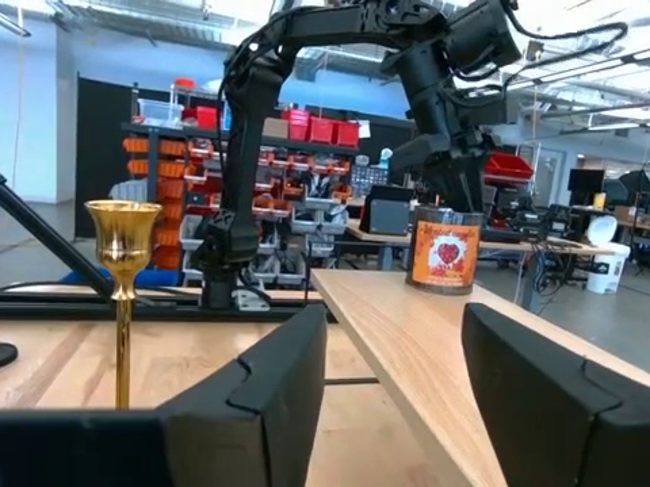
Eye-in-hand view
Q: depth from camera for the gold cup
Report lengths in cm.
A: 20.0
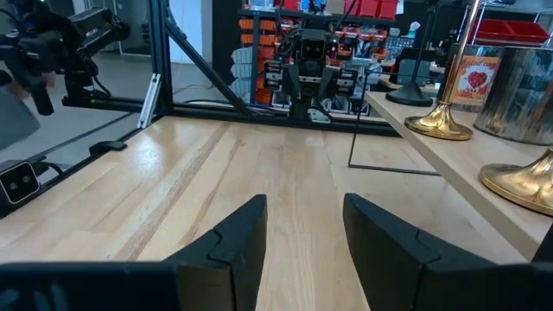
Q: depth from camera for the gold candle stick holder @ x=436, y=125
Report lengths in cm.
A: 28.4
